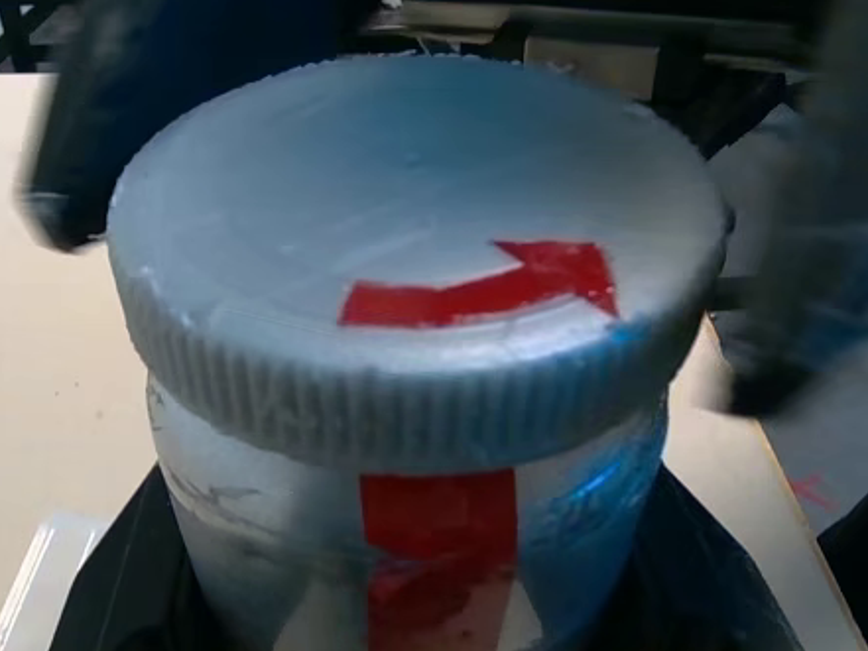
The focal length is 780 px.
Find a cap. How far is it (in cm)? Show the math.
Position in the image: (396, 264)
Opposite edges: (113, 264), (719, 264)
Apparent size = 719 - 113 = 606 px
True size ≈ 4.9 cm
Distance = focal length · true size / apparent size = 780 · 4.9 / 606 = 6.3 cm
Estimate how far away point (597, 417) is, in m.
0.06
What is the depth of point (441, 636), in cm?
7.5
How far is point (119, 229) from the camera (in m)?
0.07
